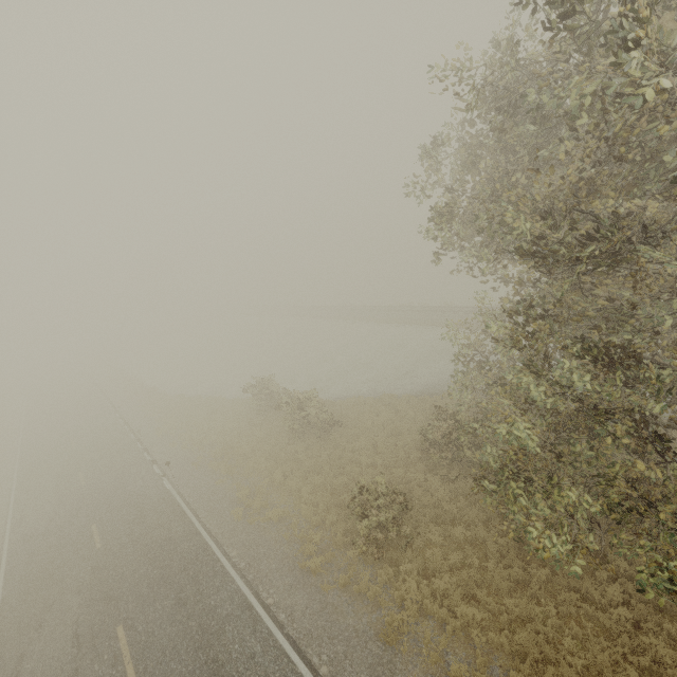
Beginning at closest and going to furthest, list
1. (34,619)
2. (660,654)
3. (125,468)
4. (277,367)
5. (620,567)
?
(660,654) → (620,567) → (34,619) → (125,468) → (277,367)

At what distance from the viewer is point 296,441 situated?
2003 centimetres

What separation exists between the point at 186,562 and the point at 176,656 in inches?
143

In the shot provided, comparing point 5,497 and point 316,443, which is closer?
point 316,443

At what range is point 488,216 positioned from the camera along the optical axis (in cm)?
783

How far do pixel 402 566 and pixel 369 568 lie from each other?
1.25m

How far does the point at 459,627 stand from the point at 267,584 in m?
6.63

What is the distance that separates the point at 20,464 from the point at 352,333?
3260cm

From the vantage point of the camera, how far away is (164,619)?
1161 cm

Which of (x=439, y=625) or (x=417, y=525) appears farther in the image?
(x=417, y=525)

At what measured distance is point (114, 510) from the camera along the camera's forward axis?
18.0 meters

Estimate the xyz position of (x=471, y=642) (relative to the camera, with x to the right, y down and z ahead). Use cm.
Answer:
(366, 839, 934)

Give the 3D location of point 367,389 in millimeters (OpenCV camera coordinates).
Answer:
(2240, 3950, 26062)

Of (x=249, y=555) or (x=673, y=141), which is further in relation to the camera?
(x=249, y=555)

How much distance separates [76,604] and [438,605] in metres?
13.5

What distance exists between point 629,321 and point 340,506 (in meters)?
12.7

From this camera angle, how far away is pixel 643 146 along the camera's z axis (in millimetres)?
5480

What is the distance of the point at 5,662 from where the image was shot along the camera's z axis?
11.5m

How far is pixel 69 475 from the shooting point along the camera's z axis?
2266cm

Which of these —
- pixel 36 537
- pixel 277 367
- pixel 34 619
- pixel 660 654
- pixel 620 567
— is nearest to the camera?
pixel 660 654

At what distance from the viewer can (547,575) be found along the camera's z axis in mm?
10406
